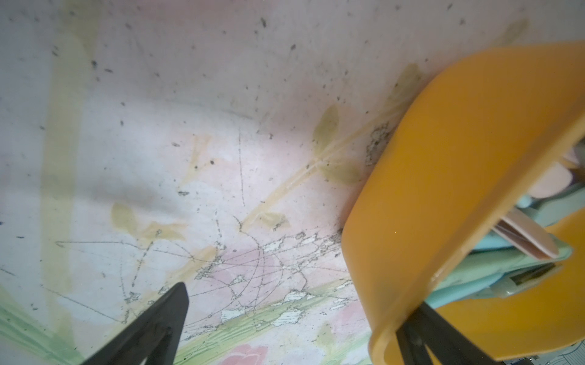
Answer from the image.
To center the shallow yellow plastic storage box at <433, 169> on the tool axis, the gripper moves 54 mm to the right and 56 mm up.
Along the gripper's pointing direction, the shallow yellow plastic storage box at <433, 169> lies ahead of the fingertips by 8 mm.
